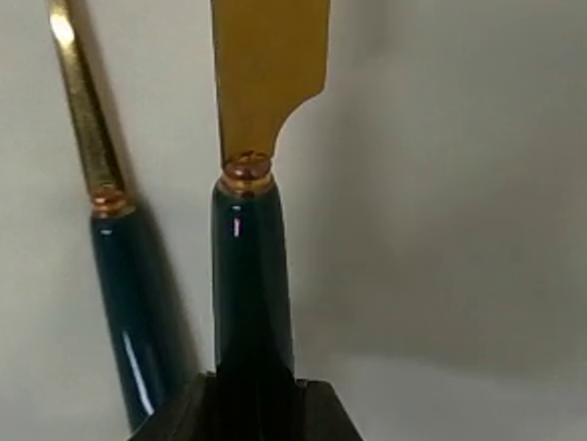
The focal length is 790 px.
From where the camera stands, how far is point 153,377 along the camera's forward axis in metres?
0.17

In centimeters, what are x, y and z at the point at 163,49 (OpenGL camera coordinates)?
(-2.3, 3.0, -14.1)

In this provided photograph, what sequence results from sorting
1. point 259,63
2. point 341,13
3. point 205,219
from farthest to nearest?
point 205,219, point 341,13, point 259,63

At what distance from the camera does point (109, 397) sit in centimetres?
18.0

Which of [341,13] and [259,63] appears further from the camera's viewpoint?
[341,13]

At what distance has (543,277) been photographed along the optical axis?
0.14m

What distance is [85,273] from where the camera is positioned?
166 mm

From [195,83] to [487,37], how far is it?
0.167ft

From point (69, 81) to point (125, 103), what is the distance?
0.42 inches

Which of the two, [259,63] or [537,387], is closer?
[259,63]

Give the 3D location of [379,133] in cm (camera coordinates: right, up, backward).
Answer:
(1.5, 1.5, -14.0)

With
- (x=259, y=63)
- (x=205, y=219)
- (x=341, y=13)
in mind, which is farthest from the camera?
(x=205, y=219)

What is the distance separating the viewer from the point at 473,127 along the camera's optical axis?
5.35 inches

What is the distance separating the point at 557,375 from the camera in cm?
15.4

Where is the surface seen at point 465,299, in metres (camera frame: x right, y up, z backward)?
(0.033, -0.015, -0.151)

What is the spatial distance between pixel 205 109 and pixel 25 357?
78mm

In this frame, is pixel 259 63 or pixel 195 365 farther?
pixel 195 365

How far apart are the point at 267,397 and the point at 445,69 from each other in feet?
0.21

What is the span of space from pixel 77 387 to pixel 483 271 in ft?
0.32

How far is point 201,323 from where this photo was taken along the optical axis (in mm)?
168

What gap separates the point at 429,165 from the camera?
140 millimetres

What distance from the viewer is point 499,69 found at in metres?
0.13

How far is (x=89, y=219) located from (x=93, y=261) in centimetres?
1.1
